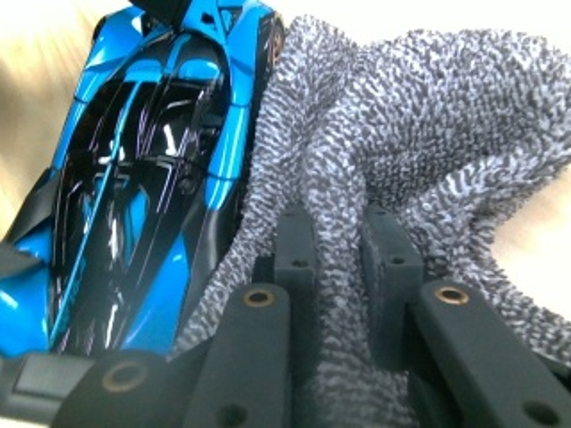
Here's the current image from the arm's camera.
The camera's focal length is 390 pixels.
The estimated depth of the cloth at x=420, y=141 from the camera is 0.084 m.
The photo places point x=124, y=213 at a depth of 0.103 m.
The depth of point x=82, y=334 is 0.094 m.
